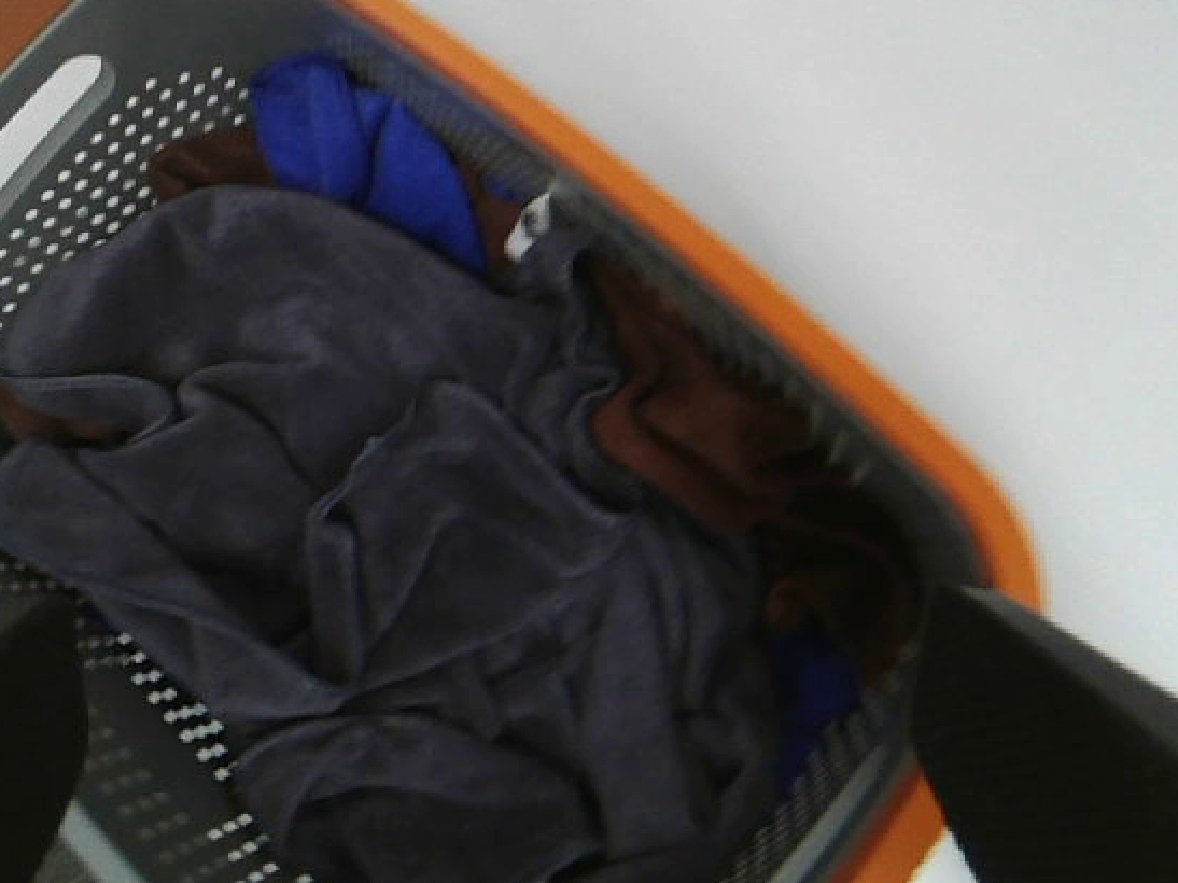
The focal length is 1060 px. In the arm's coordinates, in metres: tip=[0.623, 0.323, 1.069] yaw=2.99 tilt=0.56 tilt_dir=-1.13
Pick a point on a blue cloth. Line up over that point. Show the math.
Blue cloth: at (339, 141)
Going straight down, the gripper lands at: (733, 548)
Gap right in the image ≈ -0.150 m
Gap up in the image ≈ 0.153 m
Image right, in the arm's axes = (cos(yaw), sin(yaw)) = (cos(2.99), sin(2.99)) = (-0.989, 0.151)
Image up, in the arm's axes = (-sin(yaw), cos(yaw)) = (-0.151, -0.989)
Move = gap right × image right + gap up × image up = -0.150 × (-0.989, 0.151) + 0.153 × (-0.151, -0.989) = (0.125, -0.174) m
Target = tip + move = (0.623, 0.323) + (0.125, -0.174) = (0.748, 0.149) m
Distance to move = √(0.125² + (-0.174)²) = 0.214 m
Lined up to begin with (within 0.02 m)? 0.214 ≥ 0.02, so no
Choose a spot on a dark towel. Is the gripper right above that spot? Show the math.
Dark towel: at (483, 670)
Going straight down, the gripper lands at: (733, 548)
Gap right in the image ≈ -0.097 m
Gap up in the image ≈ -0.052 m
Image right, in the arm's axes = (cos(yaw), sin(yaw)) = (cos(2.99), sin(2.99)) = (-0.989, 0.151)
Image up, in the arm's axes = (-sin(yaw), cos(yaw)) = (-0.151, -0.989)
Move = gap right × image right + gap up × image up = -0.097 × (-0.989, 0.151) + (-0.052) × (-0.151, -0.989) = (0.104, 0.037) m
Target = tip + move = (0.623, 0.323) + (0.104, 0.037) = (0.727, 0.360) m
Distance to move = √(0.104² + 0.037²) = 0.110 m
Lined up (within 0.02 m)? 0.110 ≥ 0.02, so no
